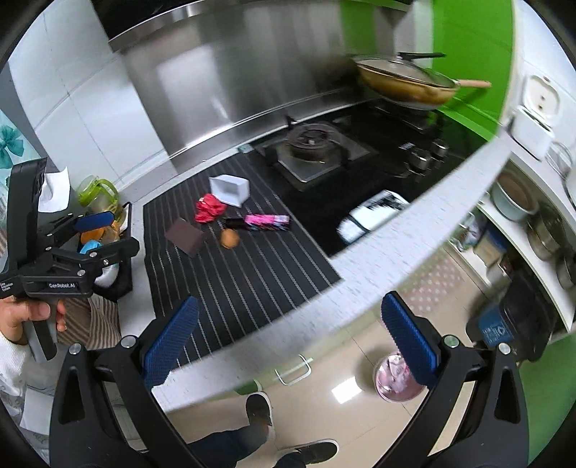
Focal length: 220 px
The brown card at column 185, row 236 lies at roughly 37.5cm from the camera.
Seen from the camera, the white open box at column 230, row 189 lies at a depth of 42.3cm.
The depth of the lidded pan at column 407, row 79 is 39.3cm.
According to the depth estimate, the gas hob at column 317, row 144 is 45.5cm from the camera.
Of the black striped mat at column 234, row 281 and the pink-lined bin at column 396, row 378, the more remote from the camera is the pink-lined bin.
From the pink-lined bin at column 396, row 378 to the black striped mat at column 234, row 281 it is 84.2cm.
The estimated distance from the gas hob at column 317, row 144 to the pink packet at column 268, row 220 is 21.3cm.
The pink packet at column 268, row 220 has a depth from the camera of 37.6cm.
